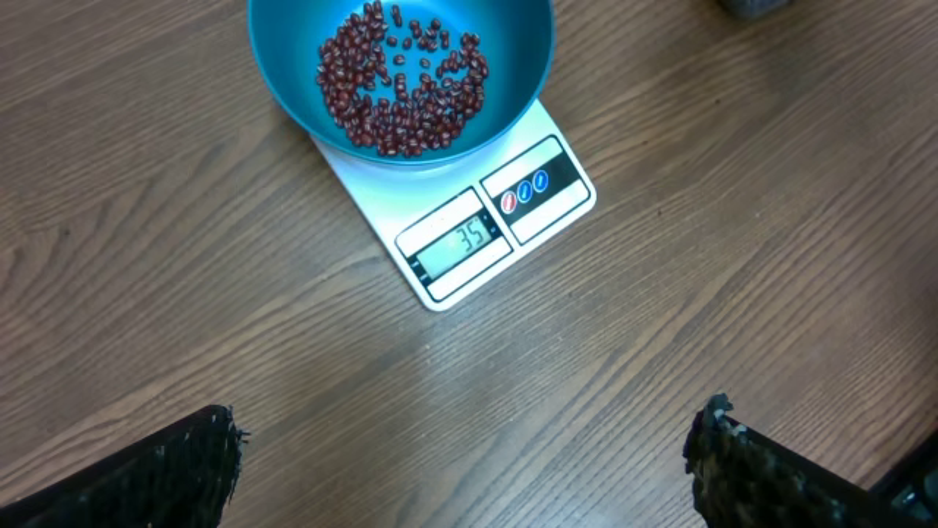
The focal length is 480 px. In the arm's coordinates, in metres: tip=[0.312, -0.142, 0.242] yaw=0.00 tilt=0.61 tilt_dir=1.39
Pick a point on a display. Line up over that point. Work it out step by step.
Display: at (466, 239)
Spot straight below the gripper: (425, 359)
Error right in the image ≈ 0.027 m
Error up in the image ≈ 0.084 m
Image right, in the arm's axes = (cos(yaw), sin(yaw)) = (cos(0.00), sin(0.00)) = (1.000, 0.000)
Image up, in the arm's axes = (-sin(yaw), cos(yaw)) = (0.000, 1.000)
Move = error right × image right + error up × image up = 0.027 × (1.000, 0.000) + 0.084 × (0.000, 1.000) = (0.027, 0.084) m
Target = tip + move = (0.312, -0.142) + (0.027, 0.084) = (0.339, -0.058) m
Distance to move = √(0.027² + 0.084²) = 0.088 m
Lined up to begin with (within 0.02 m)? 0.088 ≥ 0.02, so no
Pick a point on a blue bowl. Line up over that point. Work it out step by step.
Blue bowl: at (290, 24)
Spot straight below the gripper: (425, 359)
Error right in the image ≈ -0.087 m
Error up in the image ≈ 0.203 m
Image right, in the arm's axes = (cos(yaw), sin(yaw)) = (cos(0.00), sin(0.00)) = (1.000, 0.000)
Image up, in the arm's axes = (-sin(yaw), cos(yaw)) = (0.000, 1.000)
Move = error right × image right + error up × image up = -0.087 × (1.000, 0.000) + 0.203 × (0.000, 1.000) = (-0.087, 0.203) m
Target = tip + move = (0.312, -0.142) + (-0.087, 0.203) = (0.225, 0.061) m
Distance to move = √((-0.087)² + 0.203²) = 0.221 m
Lined up to begin with (within 0.02 m)? 0.221 ≥ 0.02, so no
